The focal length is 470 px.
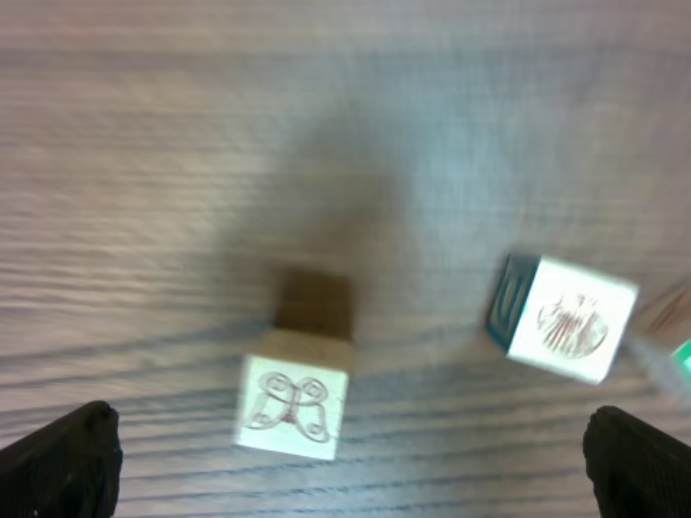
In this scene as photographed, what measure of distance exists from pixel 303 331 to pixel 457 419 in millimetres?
65

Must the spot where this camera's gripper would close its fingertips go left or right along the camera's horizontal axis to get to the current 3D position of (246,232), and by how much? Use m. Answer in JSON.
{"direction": "left", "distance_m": 0.038}

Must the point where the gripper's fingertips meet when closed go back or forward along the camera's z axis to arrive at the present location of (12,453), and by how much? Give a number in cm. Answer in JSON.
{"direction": "back", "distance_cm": 2.3}

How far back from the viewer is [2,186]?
0.558 feet

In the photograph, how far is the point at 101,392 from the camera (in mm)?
176

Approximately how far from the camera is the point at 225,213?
0.547ft

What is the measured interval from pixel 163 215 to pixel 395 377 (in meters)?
0.101

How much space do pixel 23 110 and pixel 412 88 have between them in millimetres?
136

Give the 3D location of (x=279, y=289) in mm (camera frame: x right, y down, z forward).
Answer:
(-23, 11, 169)

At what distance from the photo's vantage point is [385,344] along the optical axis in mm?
169

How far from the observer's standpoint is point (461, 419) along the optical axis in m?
0.170

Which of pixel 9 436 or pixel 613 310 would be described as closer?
pixel 613 310

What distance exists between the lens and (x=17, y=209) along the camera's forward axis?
17.1 centimetres

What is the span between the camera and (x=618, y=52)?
15.4 centimetres

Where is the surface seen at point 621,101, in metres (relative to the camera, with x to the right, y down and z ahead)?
(0.095, -0.054, 0.156)

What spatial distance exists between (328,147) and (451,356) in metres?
0.086

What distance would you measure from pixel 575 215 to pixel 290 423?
11.9 cm

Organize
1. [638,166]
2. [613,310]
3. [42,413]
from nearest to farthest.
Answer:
[613,310]
[638,166]
[42,413]

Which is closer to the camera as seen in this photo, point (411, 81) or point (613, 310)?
point (613, 310)

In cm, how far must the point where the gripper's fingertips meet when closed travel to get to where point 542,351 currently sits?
6.9

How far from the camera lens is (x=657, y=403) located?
0.542ft

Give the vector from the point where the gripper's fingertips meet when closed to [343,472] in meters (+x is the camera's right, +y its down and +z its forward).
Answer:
(-0.004, 0.045, 0.079)

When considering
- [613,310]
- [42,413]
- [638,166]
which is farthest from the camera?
[42,413]

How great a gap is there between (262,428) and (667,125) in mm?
168

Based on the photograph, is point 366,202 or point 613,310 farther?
point 366,202

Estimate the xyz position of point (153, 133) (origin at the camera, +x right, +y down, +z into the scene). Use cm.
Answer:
(-6.7, -4.4, 16.5)

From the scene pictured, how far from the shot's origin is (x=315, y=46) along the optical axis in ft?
0.523
